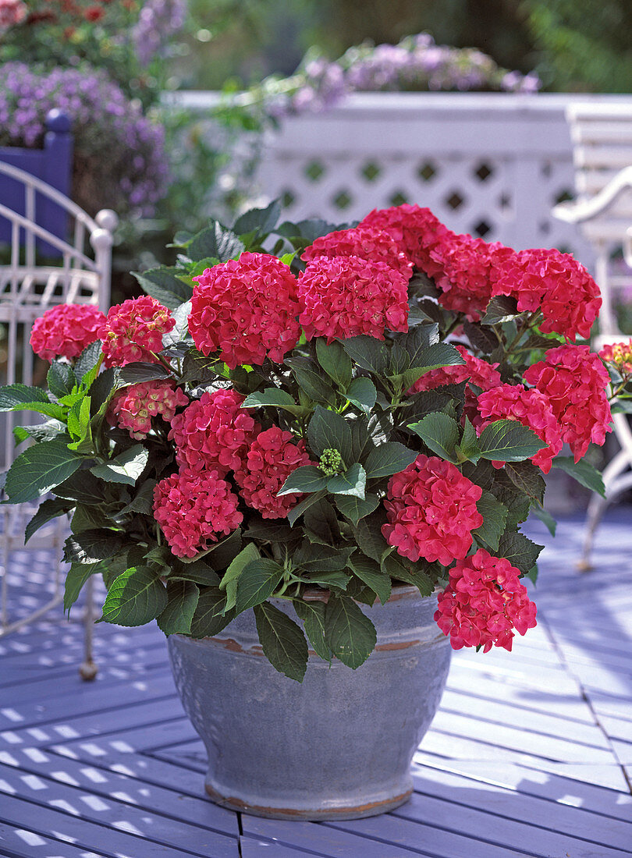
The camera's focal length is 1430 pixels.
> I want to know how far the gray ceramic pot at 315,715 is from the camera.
roughly 2.02 m
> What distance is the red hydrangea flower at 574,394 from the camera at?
roughly 1.89 m
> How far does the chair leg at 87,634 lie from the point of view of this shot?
roughly 2.59 m
